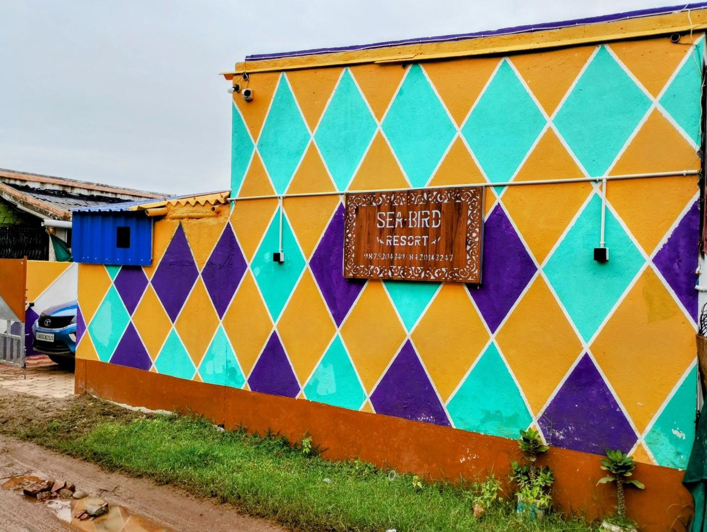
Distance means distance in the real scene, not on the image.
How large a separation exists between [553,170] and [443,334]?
1.74 meters

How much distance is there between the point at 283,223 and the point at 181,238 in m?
1.74

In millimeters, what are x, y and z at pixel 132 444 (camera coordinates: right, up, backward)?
(-2440, -1971, -5856)

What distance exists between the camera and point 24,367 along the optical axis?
9.74m

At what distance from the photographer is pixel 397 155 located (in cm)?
530

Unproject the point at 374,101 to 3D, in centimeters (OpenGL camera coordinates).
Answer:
(21, 169, -546)

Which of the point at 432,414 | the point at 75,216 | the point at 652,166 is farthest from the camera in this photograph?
the point at 75,216

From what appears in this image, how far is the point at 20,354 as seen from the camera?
31.8 feet

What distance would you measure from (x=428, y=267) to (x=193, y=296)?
328cm

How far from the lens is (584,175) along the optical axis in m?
4.34

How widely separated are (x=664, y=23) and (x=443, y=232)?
2347 millimetres

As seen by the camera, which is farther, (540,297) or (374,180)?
(374,180)

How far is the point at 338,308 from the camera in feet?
18.3

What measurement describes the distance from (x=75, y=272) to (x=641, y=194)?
10.4 metres

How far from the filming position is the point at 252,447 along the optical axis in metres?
5.74

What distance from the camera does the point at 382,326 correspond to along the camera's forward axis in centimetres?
530

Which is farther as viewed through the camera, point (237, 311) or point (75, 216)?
point (75, 216)

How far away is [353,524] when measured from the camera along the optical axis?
4.14 metres

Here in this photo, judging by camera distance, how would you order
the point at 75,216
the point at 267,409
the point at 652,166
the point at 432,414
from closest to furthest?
1. the point at 652,166
2. the point at 432,414
3. the point at 267,409
4. the point at 75,216

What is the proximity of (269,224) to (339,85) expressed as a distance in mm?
1735

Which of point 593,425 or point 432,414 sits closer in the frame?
point 593,425

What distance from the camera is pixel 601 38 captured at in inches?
168

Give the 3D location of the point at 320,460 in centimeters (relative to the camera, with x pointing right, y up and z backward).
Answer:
(-34, -201, -547)
